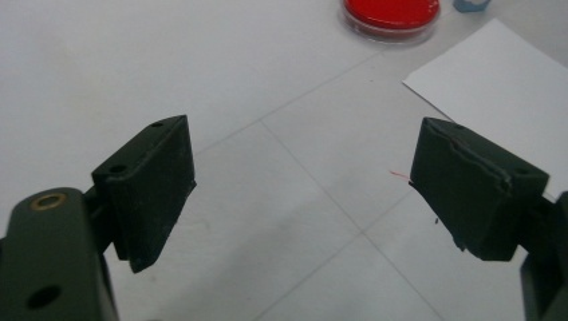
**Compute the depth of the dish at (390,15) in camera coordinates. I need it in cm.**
22.4 cm.

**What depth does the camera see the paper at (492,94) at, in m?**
0.196 m.

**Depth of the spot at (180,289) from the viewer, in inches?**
5.2 in.

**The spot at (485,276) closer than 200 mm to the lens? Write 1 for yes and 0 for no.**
1

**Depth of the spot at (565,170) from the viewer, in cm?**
16.4 cm.

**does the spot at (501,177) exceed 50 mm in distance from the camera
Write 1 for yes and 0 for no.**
1

